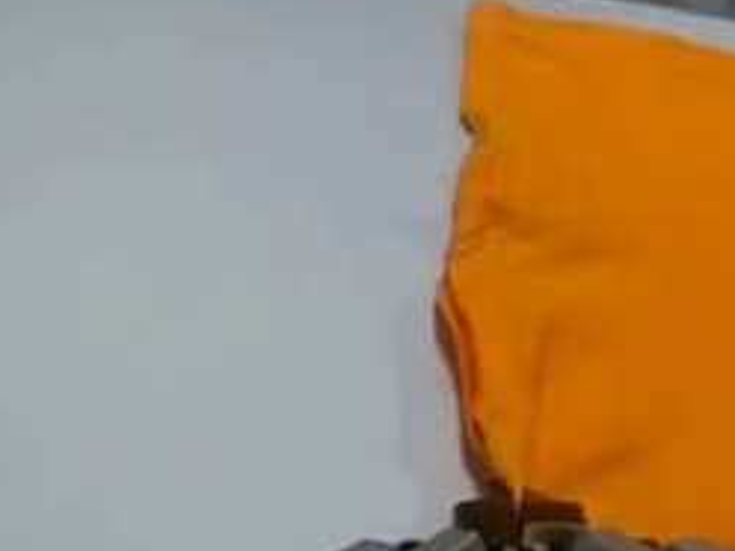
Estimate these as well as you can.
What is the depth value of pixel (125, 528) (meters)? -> 0.215 m.
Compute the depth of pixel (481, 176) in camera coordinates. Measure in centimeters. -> 37.1 cm from the camera.
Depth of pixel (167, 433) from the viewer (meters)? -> Roughly 0.242 m.
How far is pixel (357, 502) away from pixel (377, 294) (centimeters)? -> I get 9.2 cm.
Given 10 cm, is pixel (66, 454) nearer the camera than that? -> No.
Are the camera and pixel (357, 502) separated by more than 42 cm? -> No.
